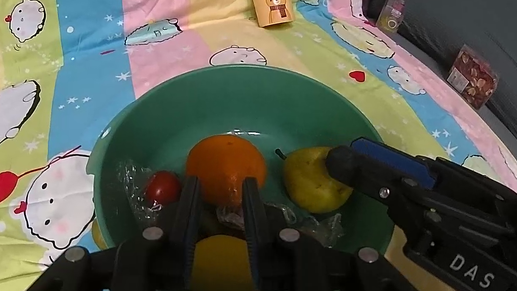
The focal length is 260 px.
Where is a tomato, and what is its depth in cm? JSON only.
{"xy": [162, 187], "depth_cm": 20.0}
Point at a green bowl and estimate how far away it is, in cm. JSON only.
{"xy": [148, 114], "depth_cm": 20.4}
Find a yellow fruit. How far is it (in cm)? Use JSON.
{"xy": [222, 270], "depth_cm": 13.7}
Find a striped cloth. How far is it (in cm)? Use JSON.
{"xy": [88, 21], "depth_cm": 38.0}
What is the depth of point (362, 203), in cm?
17.1
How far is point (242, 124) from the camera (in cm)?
25.4
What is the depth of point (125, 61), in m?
0.366
